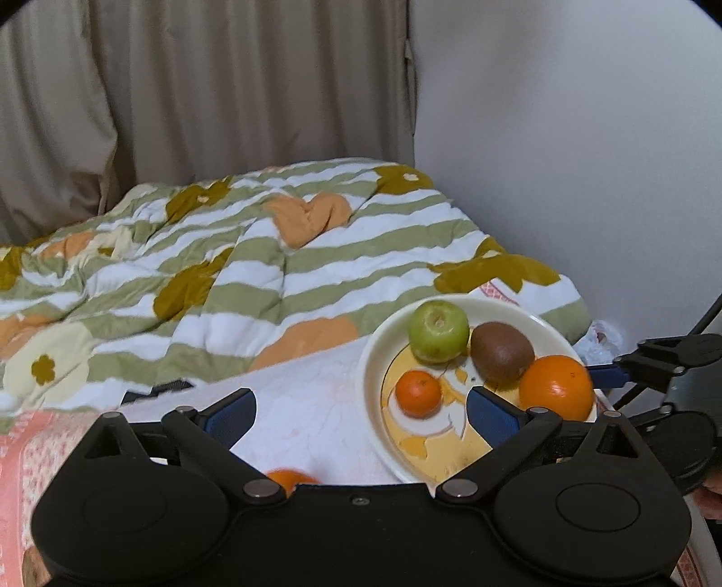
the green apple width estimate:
5.1 centimetres
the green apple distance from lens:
26.7 centimetres
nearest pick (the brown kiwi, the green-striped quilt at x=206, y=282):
The brown kiwi
